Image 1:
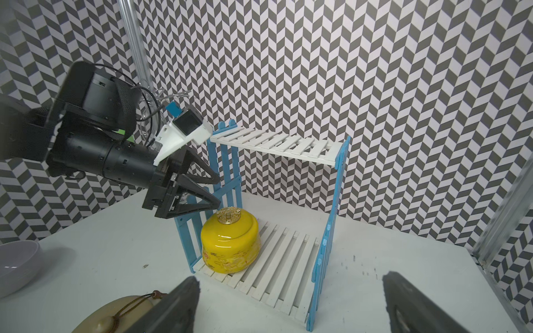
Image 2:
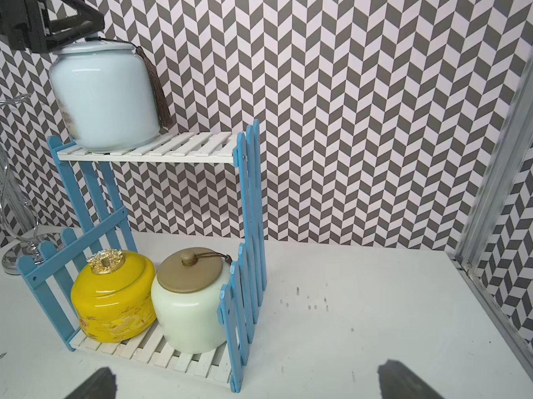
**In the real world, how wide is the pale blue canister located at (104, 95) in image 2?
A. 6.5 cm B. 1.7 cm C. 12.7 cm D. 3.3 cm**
C.

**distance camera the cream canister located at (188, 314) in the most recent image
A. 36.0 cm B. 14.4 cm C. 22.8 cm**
A.

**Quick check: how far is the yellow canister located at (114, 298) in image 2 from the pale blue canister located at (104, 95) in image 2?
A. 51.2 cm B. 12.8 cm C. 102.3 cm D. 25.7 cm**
D.

